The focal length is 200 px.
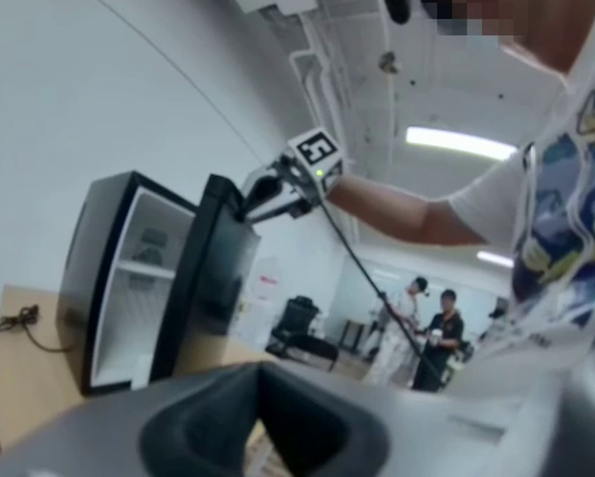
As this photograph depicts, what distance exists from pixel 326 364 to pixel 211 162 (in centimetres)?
329.0

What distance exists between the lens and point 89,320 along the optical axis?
8.98 inches

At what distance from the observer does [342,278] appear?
5514 mm

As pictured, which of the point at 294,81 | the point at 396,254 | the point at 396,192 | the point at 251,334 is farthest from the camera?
the point at 396,254

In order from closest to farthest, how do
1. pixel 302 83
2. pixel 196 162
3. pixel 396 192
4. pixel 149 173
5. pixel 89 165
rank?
1. pixel 396 192
2. pixel 89 165
3. pixel 149 173
4. pixel 196 162
5. pixel 302 83

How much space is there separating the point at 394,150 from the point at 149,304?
3.804m

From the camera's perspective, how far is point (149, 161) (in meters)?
0.920

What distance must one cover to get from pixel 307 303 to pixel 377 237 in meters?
3.394

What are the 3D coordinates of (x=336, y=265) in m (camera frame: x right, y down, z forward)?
(1.051, 0.690, 5.445)

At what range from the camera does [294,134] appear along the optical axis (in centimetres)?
245.5

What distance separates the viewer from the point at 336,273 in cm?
544.1

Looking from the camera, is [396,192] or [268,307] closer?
[396,192]

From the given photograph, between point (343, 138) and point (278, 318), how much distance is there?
101.09 inches

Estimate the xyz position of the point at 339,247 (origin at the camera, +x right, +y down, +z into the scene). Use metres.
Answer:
(1.152, 0.233, 5.651)

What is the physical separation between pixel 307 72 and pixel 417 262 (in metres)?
4.954

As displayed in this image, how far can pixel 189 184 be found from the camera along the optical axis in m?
1.211

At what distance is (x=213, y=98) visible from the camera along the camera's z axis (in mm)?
1235

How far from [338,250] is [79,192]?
540.6cm

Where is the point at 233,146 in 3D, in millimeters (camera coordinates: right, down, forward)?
(-485, -746, 1526)

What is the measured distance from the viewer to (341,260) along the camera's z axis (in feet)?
18.367

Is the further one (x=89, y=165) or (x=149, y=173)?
(x=149, y=173)

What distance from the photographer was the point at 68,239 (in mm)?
584

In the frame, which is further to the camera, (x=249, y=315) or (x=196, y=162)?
(x=249, y=315)
